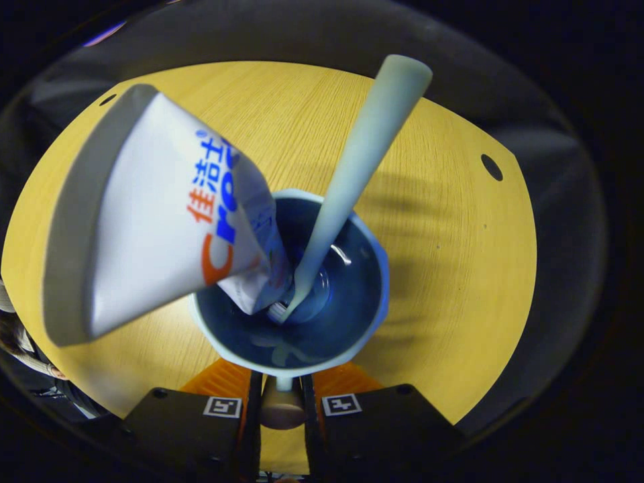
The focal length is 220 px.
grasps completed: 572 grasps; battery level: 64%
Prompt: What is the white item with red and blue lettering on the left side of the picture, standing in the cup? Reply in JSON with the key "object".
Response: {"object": "toothpaste tube"}

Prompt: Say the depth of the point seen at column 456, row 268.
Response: approximately 198 mm

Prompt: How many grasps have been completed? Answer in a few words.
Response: 572 grasps

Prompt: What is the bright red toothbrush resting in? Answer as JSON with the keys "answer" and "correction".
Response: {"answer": "a blue cup", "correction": "The toothbrush is pale blue-green, not bright red."}

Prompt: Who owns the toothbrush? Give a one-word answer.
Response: Unknown

